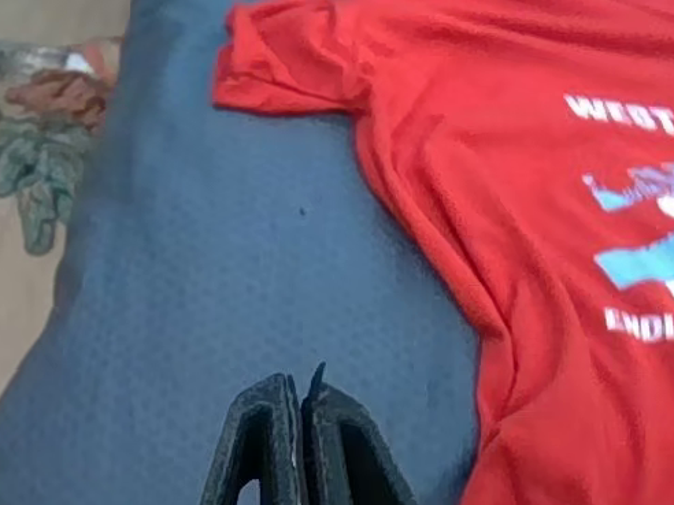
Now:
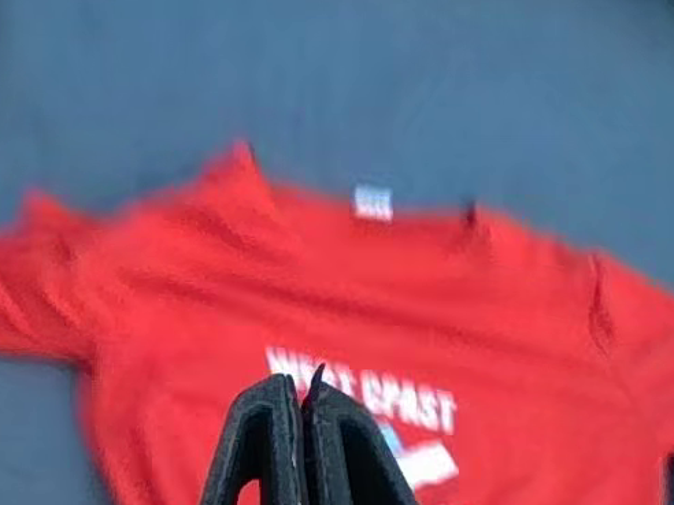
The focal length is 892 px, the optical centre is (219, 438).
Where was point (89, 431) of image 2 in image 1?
[371, 164]
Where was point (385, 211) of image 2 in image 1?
out of view
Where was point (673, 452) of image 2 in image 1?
out of view
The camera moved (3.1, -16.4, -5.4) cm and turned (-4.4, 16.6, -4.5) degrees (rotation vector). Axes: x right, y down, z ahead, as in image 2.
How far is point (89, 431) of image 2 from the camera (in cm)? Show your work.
Same point in image 1: (371, 164)
Lens distortion: small
With the camera's turn undone = (371, 164) rotated by (4.4, -16.6, 4.5) degrees = (135, 93)
Parallax in y = 93 - 431 = -338 px
Pixels from centre = 93 - 438 = -345 px
Depth = (focal length * move down - pixels from centre * move ahead) / parallax = (892 * (-16.4) - (-345) * (-5.4)) / (-338) = (-14628.8 - 1863) / (-338) = -16491.8 / (-338) = 48.8 cm
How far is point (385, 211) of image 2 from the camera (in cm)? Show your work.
Same point in image 1: out of view, so can't triangulate
Depth: about 65.1 cm
